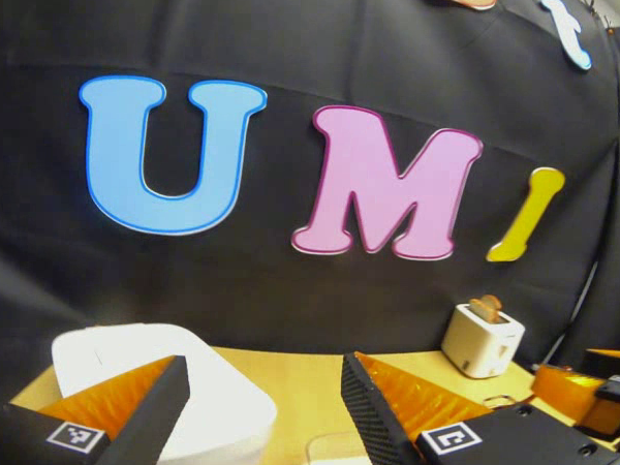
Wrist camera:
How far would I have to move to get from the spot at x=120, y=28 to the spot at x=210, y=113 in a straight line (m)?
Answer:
Around 0.262 m.
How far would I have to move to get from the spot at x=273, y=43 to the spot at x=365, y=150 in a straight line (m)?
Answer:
Around 0.268 m.
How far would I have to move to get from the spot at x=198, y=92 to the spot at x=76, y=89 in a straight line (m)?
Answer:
Around 0.238 m.
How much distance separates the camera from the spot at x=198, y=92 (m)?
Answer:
Around 0.483 m.
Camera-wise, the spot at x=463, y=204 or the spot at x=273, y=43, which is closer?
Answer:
The spot at x=273, y=43.
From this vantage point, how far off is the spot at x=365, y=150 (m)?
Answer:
Around 0.571 m.
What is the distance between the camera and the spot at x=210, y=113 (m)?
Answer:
Around 0.500 m.
